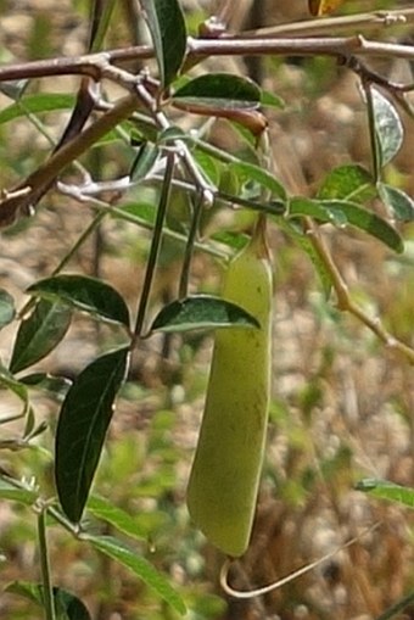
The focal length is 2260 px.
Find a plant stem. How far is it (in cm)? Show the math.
Pixel: (156, 244)
Opposite edges: (136, 334), (171, 151)
Apparent span = √((171 - 136)² + (334 - 151)²) = 186 px
Actual span ≈ 2.2 cm
Distance from the camera = focal length · actual span / apparent span = 2260 · 2.2 / 186 = 26.7 cm
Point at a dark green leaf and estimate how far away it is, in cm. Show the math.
Pixel: (85, 429)
Opposite edges: (65, 513), (107, 353)
Apparent span = √((107 - 65)² + (513 - 353)²) = 165 px
Actual span ≈ 2.0 cm
Distance from the camera = focal length · actual span / apparent span = 2260 · 2.0 / 165 = 27.4 cm
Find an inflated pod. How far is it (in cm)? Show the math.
Pixel: (236, 408)
Opposite edges: (219, 547), (261, 218)
Apparent span = √((261 - 219)² + (547 - 218)²) = 332 px
Actual span ≈ 4.1 cm
Distance from the camera = focal length · actual span / apparent span = 2260 · 4.1 / 332 = 27.9 cm
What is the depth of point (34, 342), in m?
0.321
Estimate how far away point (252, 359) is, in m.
0.283
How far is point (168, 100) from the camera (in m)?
0.274
